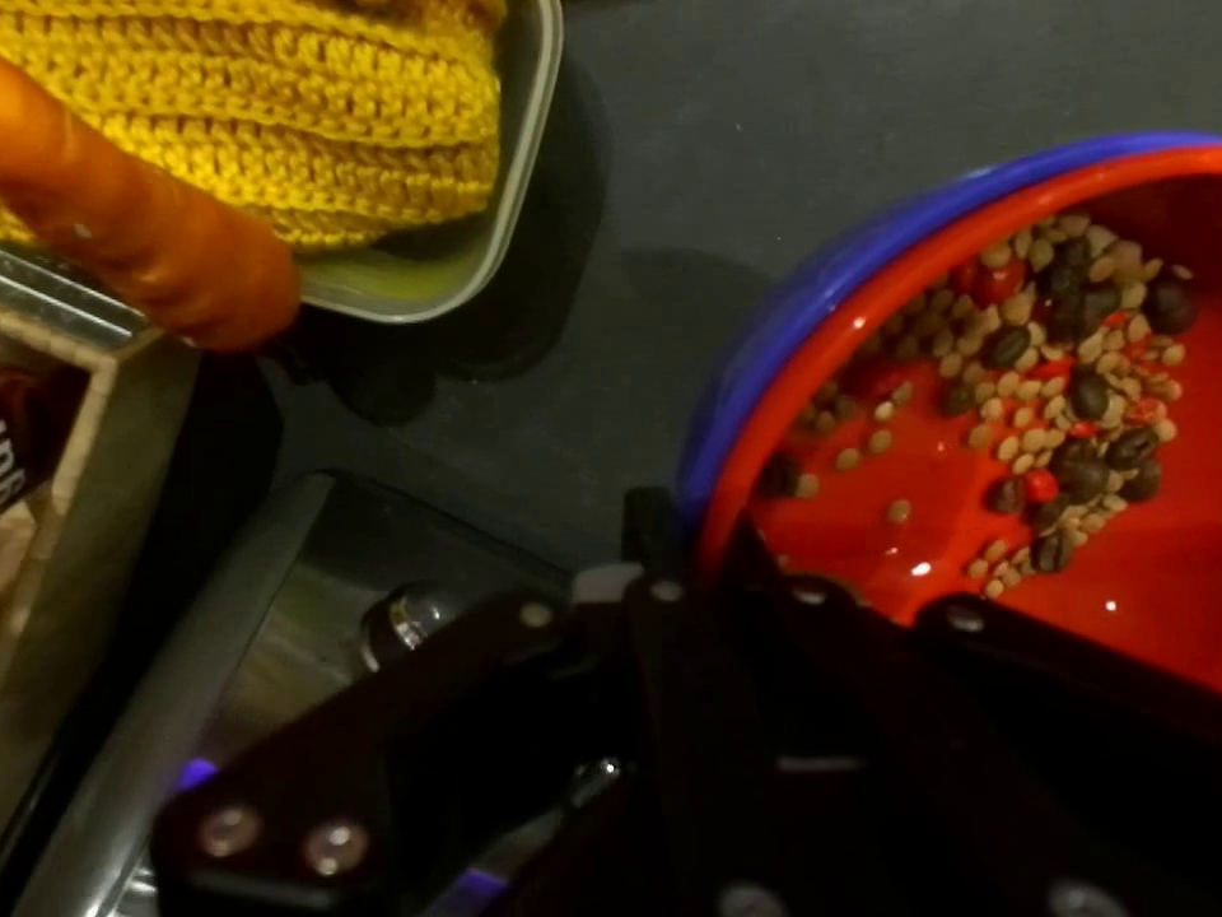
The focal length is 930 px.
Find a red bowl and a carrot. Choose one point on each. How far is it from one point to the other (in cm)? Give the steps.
Red bowl: pixel (1221, 510), depth ≈ 18.5 cm
Carrot: pixel (125, 229), depth ≈ 19.5 cm
Gap across the image ≈ 22.9 cm
Depth gap = 19.5 - 18.5 = 1.0 cm
Distance = sqrt(gap across the image^2 + depth gap^2) = sqrt(22.9^2 + 1.0^2) = 22.9 cm
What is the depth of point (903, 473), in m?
0.195
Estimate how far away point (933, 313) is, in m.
0.176
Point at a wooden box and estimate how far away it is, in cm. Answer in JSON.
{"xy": [75, 470], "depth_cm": 27.5}
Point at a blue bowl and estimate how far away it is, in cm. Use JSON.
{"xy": [798, 292], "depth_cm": 14.0}
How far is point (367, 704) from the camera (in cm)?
10.2
